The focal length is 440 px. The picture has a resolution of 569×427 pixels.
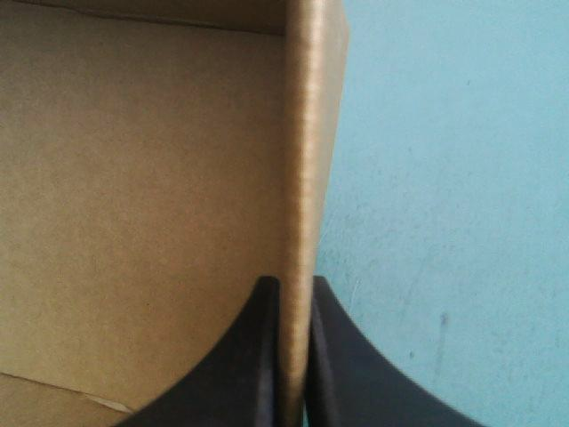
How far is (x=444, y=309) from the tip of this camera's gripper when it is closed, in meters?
0.265

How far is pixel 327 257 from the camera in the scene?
36.0 centimetres

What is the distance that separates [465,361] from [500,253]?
9.0 centimetres

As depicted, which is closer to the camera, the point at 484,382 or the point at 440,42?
the point at 484,382

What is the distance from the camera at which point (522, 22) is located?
41.8 centimetres

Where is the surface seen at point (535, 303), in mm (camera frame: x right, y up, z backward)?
(198, -87, -348)

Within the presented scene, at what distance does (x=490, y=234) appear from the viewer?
14.29 inches

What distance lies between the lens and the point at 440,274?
1.165ft

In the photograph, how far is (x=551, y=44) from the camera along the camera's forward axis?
0.411 metres

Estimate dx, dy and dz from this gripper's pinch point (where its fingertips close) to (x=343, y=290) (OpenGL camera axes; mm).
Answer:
(47, -46, -231)

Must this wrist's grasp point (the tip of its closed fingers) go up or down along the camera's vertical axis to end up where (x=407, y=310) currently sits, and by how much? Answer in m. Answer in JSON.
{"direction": "down", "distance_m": 0.060}

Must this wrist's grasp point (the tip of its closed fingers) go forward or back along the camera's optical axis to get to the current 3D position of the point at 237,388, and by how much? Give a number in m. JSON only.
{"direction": "back", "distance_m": 0.052}

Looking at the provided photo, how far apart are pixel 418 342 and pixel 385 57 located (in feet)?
0.825

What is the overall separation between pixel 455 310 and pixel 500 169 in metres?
0.127

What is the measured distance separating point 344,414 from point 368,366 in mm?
16

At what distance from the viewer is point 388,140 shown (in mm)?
387

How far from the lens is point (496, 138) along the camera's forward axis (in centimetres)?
38.6

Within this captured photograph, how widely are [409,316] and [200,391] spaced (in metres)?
0.307

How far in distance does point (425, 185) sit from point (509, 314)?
11.9 centimetres

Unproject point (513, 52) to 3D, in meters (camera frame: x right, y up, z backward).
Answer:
(0.212, 0.129, -0.409)

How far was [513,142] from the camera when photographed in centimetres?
38.5

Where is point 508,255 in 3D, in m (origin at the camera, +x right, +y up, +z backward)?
(0.181, -0.051, -0.358)

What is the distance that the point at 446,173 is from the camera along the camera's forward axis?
1.240ft

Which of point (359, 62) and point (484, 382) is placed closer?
point (484, 382)
